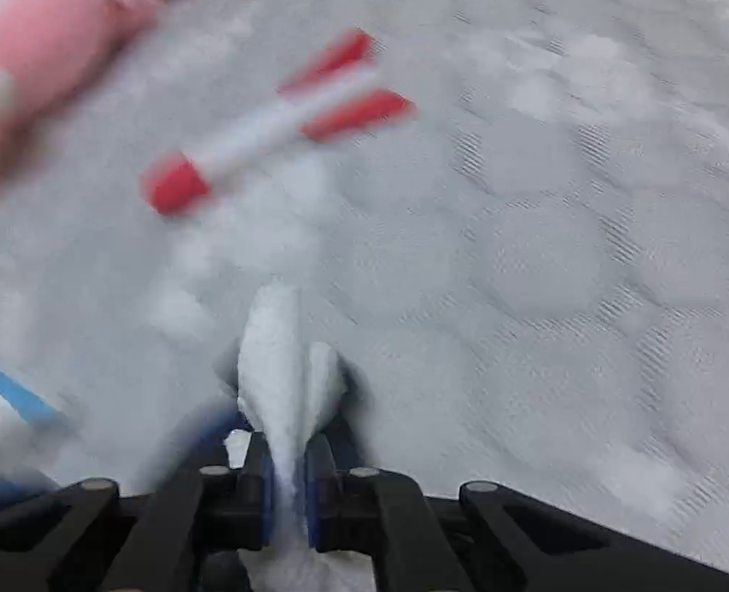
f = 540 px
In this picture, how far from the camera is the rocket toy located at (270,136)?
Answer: 12.6 inches
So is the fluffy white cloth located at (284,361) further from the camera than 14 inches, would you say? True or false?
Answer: false
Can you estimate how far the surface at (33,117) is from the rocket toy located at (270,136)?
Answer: 15.6 inches
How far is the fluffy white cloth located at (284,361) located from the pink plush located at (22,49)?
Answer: 20.1 inches
